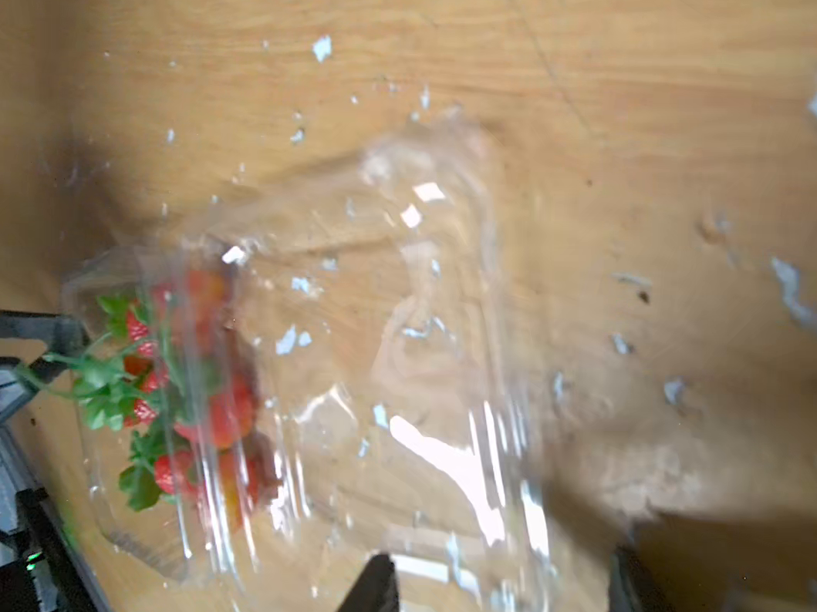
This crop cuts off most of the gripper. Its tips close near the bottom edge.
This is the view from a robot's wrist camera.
The gripper should point straight at the container @ (322, 306). How far must it move in each in-plane direction? Left by 4.6 cm, up by 1.8 cm
how much further forward from the gripper tips to the container @ (322, 306) Approx. 6.5 cm
